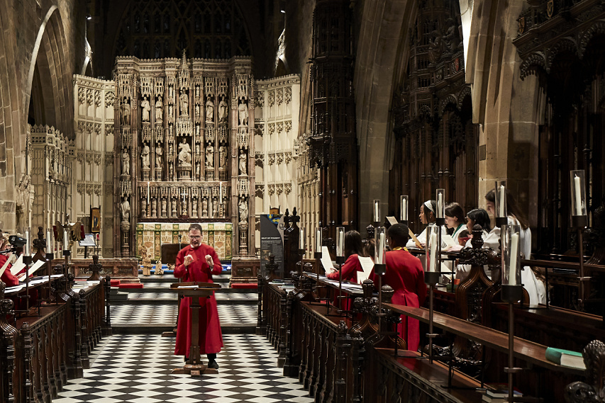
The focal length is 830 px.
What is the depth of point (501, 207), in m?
4.324
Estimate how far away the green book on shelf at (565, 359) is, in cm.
285.9
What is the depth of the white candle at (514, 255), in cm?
337.5
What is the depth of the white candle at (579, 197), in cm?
465.2
